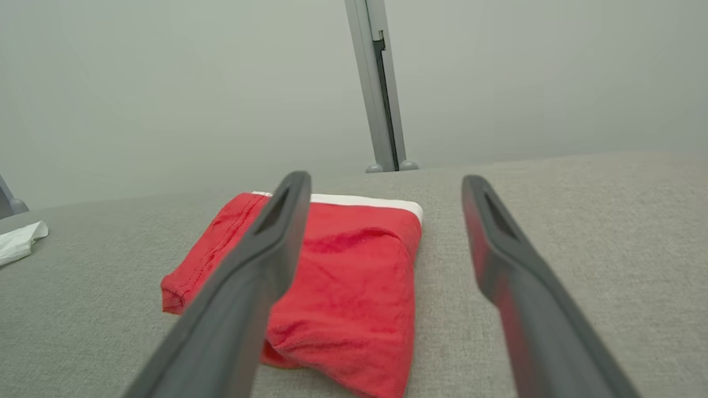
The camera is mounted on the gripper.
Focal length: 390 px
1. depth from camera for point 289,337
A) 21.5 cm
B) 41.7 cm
A
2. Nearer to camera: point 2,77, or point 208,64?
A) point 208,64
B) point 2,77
A
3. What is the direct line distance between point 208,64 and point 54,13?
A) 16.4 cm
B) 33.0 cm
B
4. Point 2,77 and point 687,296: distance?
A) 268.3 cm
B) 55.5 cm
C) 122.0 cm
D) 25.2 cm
C
